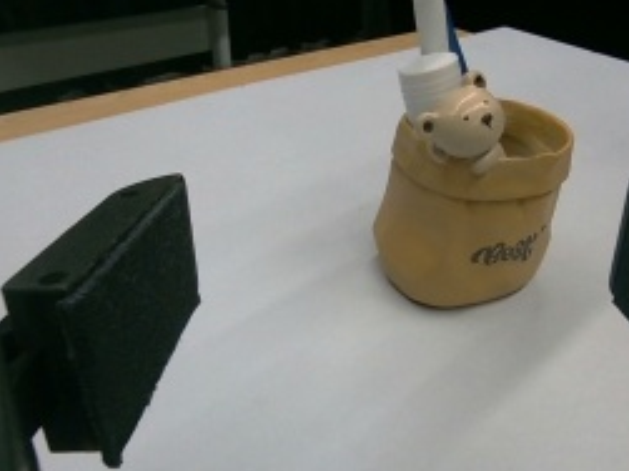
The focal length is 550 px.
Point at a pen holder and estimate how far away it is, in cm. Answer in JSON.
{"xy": [464, 221], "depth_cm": 22.8}
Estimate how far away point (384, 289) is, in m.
0.27
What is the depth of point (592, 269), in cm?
29.0
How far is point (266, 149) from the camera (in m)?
0.39
